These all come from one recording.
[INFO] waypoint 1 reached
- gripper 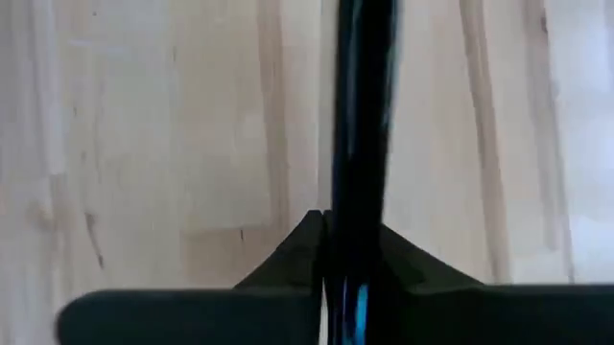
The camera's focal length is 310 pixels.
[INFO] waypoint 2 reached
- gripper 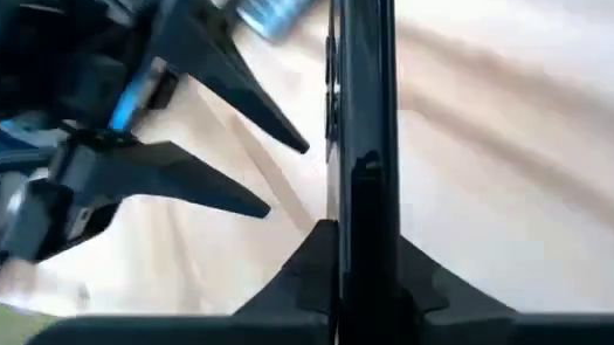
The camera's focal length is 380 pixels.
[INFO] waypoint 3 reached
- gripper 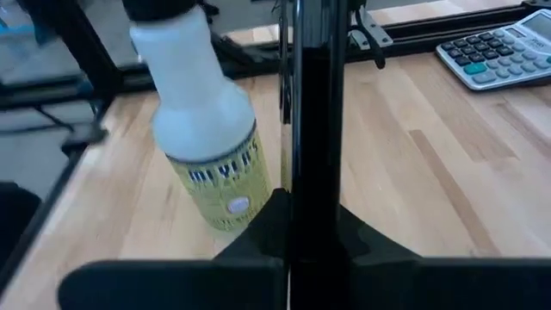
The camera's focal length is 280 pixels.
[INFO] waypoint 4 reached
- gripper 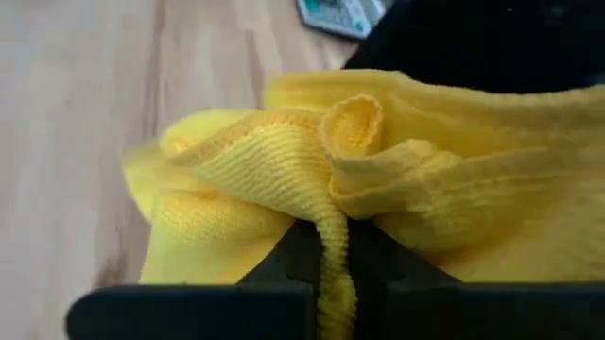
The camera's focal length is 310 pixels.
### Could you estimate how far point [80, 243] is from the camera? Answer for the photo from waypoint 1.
about 12.7 centimetres

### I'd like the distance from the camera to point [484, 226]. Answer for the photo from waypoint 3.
about 23.1 centimetres

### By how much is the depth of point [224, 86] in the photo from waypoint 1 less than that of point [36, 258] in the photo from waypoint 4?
3.2 centimetres

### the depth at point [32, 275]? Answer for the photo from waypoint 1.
about 12.4 centimetres

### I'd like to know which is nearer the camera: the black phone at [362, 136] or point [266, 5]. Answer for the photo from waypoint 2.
the black phone at [362, 136]

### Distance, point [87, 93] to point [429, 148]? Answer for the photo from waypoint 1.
about 15.9 centimetres

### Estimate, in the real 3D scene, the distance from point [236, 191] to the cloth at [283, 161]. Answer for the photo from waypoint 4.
about 1.7 centimetres

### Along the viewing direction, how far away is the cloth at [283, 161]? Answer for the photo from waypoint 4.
about 8.0 centimetres

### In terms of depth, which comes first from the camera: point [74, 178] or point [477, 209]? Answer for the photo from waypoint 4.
point [477, 209]

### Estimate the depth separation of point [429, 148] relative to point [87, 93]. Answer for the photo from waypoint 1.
about 2.9 centimetres

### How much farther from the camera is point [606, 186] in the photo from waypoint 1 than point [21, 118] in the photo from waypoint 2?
2.9 centimetres

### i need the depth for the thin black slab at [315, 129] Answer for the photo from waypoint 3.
about 6.4 centimetres

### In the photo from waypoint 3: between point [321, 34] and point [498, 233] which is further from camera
point [498, 233]

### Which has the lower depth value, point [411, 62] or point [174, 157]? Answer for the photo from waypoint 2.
point [174, 157]

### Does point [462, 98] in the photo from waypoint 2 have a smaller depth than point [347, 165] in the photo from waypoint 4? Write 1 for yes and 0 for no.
0

